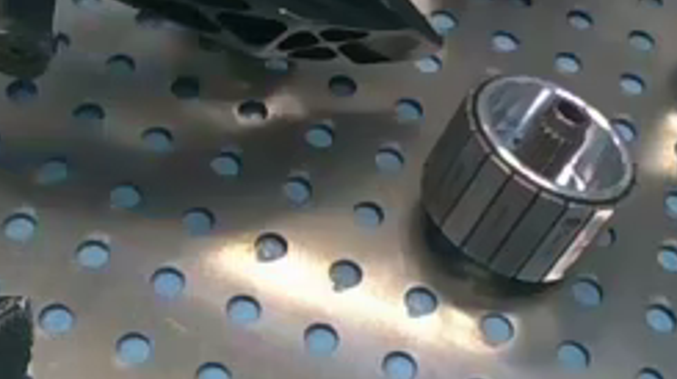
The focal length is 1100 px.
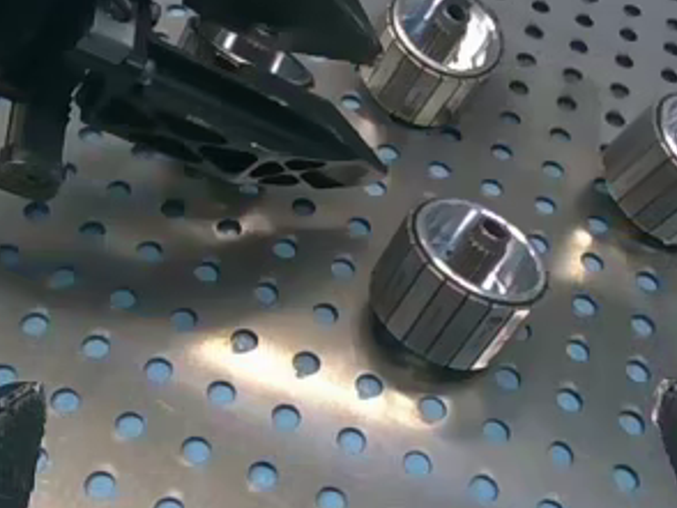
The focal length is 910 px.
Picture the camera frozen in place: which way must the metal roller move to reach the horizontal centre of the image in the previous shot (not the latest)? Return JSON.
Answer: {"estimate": "left"}
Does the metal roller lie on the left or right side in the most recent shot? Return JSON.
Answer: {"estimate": "right"}
